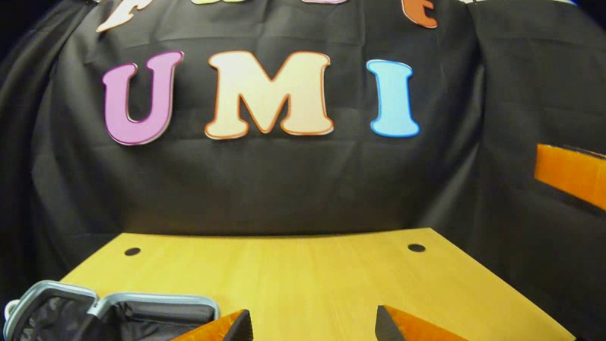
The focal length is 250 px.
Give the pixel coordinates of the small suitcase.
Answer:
(58,317)

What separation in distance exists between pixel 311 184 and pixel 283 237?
0.200m

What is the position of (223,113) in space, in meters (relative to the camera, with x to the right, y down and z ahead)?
(-0.217, -0.181, 0.629)

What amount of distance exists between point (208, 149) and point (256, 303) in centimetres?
46.8

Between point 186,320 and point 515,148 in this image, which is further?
point 515,148

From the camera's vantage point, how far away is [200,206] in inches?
26.82

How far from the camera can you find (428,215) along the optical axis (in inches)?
29.50

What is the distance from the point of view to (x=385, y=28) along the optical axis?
2.122ft

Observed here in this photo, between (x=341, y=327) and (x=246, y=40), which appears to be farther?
(x=246, y=40)

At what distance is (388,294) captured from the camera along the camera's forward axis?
0.408 m

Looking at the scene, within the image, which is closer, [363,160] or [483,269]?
[483,269]

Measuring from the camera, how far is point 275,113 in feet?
2.133

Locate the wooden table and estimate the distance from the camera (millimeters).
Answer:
(301, 278), 478 millimeters

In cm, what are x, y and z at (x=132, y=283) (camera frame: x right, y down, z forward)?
(-40.3, 27.1, 40.2)

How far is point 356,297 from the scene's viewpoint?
403 mm

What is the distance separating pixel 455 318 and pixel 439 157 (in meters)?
0.568

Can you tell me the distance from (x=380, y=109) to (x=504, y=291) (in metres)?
0.643

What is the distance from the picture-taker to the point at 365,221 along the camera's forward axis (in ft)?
2.408

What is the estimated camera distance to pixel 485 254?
0.626 m
